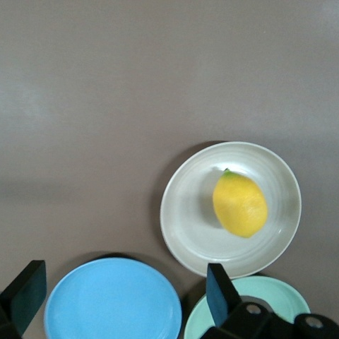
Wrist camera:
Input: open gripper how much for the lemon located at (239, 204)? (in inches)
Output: 2.8 in
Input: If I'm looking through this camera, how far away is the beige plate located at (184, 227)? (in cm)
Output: 39.4 cm
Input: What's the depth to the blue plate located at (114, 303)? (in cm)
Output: 40.8 cm
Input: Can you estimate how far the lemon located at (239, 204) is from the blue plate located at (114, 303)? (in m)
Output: 0.237 m
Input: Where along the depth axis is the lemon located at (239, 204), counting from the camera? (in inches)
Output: 13.2 in
